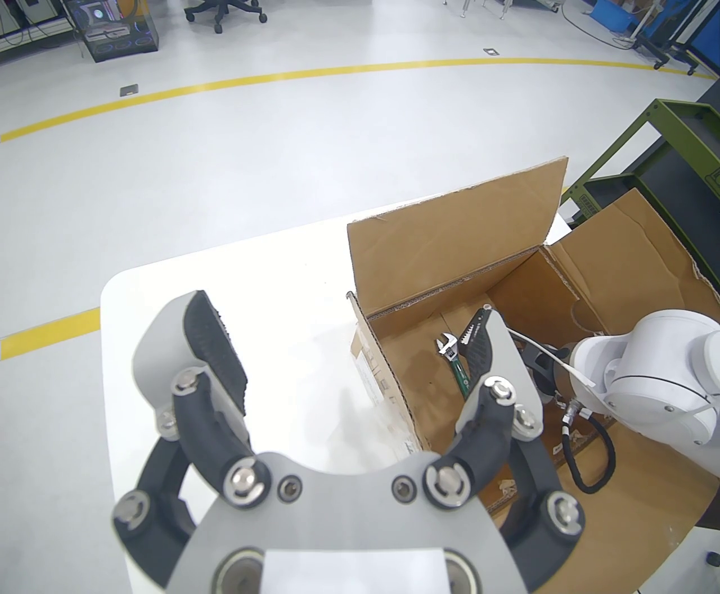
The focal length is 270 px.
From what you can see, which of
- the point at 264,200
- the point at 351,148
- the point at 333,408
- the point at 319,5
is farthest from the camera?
the point at 319,5

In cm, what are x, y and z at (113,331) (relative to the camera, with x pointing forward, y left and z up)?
(44.5, 40.8, -5.5)

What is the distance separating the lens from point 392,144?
161.2 cm

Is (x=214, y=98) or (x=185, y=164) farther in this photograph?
(x=214, y=98)

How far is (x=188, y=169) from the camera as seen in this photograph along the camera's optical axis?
1.38 meters

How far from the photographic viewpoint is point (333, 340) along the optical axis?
0.47 meters

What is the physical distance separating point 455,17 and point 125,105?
320.3 cm

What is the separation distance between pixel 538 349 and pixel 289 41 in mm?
2819

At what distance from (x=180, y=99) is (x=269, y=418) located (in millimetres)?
2120

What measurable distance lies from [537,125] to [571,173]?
494 mm

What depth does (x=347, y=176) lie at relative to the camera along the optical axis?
4.794ft

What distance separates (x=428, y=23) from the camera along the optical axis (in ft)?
7.91

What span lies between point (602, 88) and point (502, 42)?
1.06 meters

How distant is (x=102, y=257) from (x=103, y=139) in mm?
846

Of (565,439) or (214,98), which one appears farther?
(214,98)

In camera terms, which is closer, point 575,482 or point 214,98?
point 575,482

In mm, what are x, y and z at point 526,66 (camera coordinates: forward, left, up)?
(2267, -1620, 2134)

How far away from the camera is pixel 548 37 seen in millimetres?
2651

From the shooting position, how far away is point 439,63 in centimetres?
209.6

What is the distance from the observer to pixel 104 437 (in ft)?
2.85

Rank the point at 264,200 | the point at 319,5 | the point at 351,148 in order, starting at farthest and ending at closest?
the point at 319,5
the point at 351,148
the point at 264,200

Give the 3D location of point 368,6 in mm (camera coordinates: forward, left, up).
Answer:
(2455, -187, 2901)

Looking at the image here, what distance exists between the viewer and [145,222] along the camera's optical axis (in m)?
1.23
